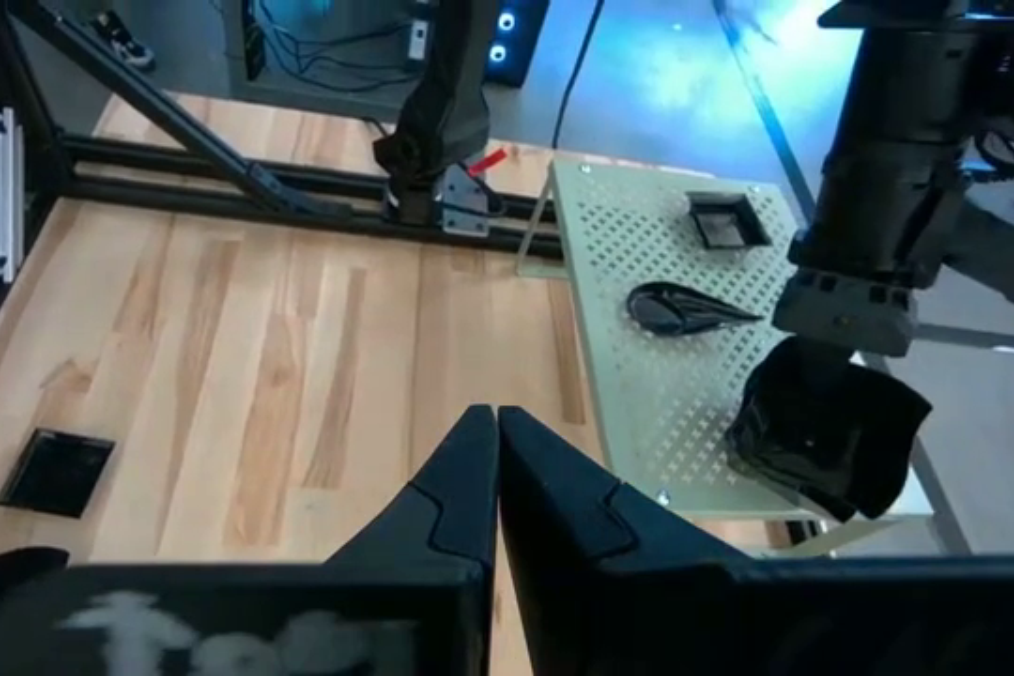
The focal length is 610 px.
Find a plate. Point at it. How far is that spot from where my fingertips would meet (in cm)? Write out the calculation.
Where the fingertips would meet: pixel (511, 439), depth: about 10.9 cm
Plate: pixel (821, 432), depth: about 37.4 cm
Forward = object depth - fingertip depth = 37.4 - 10.9 = 26.5 cm
Right of the fingertips: about 21.7 cm
Down from the fingertips: about 4.2 cm
Straight-line distance = sqrt(forward^2 + right^2 + down^2) = sqrt(26.5^2 + 21.7^2 + 4.2^2) = 34.5 cm
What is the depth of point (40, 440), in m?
0.472
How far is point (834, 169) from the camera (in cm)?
30.7
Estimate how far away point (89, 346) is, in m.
0.529
